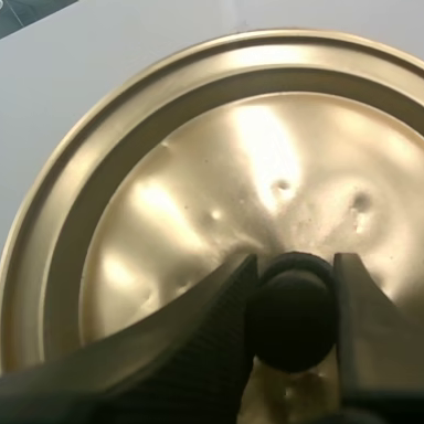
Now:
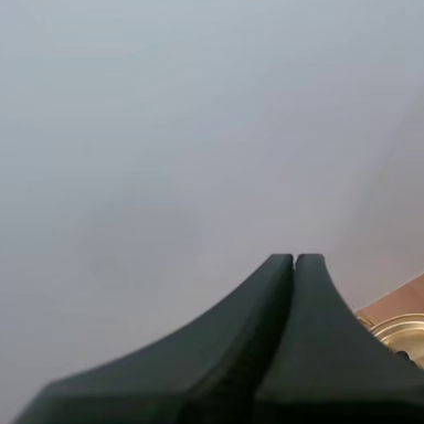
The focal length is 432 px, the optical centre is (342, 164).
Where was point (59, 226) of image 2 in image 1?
out of view
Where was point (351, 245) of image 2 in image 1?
out of view
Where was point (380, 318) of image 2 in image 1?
out of view
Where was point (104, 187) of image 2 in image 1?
out of view
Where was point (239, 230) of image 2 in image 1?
out of view
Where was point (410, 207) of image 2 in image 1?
out of view
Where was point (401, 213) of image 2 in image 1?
out of view
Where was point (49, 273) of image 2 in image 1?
out of view
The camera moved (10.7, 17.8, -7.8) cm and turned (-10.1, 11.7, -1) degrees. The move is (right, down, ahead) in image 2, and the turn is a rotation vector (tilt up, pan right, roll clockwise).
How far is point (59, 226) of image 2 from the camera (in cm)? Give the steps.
Same point in image 1: out of view, so can't triangulate
Depth by eye: about 50.0 cm
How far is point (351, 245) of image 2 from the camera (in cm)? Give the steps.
Same point in image 1: out of view, so can't triangulate
Depth by eye: about 64.7 cm
